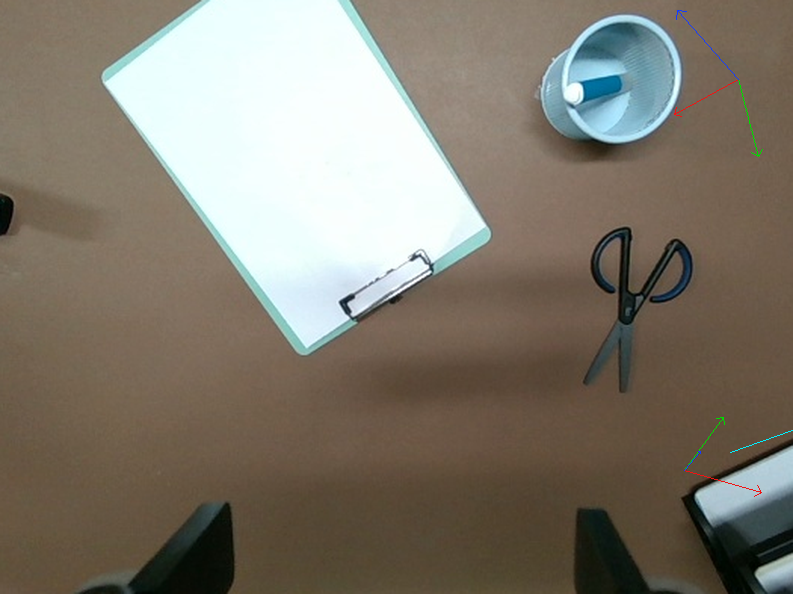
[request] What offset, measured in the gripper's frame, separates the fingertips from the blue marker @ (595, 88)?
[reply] right: 133 millimeters, up: 200 millimeters, forward: 328 millimeters
